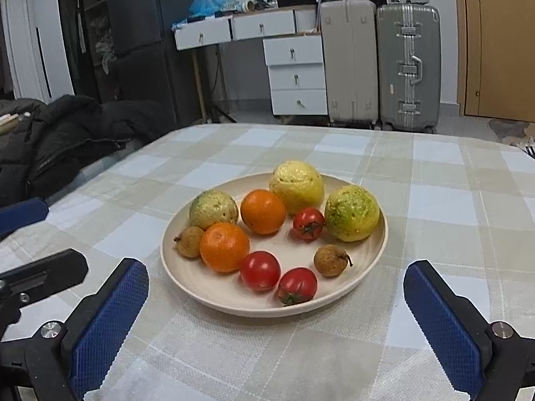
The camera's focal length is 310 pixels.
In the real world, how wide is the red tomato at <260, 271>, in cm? 3.0cm.
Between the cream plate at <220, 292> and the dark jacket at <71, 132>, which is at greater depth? The dark jacket.
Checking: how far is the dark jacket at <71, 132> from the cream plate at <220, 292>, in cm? 71.3cm.
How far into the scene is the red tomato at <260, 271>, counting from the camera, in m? 0.214m.
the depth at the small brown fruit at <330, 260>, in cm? 22.1cm.
